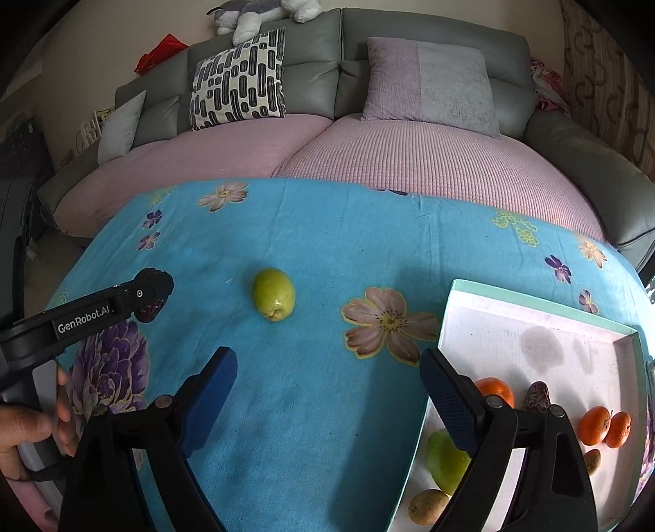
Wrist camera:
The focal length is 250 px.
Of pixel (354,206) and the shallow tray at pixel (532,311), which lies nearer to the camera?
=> The shallow tray at pixel (532,311)
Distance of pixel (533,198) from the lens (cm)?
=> 31.9 centimetres
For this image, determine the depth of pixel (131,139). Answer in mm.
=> 862 millimetres
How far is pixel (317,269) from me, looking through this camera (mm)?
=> 245 millimetres
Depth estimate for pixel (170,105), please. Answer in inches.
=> 32.7 inches
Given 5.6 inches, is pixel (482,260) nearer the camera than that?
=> No
